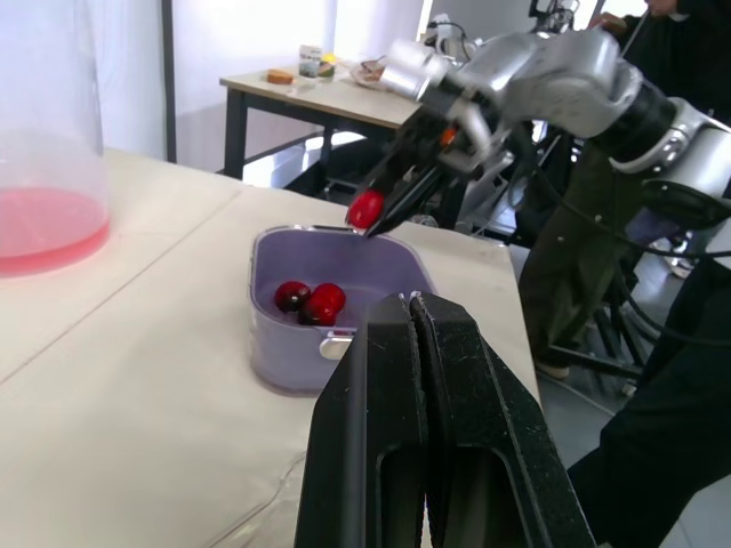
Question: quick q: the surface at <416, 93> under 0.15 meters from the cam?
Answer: no

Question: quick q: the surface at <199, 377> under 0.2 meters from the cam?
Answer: no

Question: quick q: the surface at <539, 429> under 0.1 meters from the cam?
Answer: yes

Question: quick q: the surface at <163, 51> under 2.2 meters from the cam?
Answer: yes

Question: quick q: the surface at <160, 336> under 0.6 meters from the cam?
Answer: yes

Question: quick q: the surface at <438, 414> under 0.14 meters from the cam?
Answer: yes

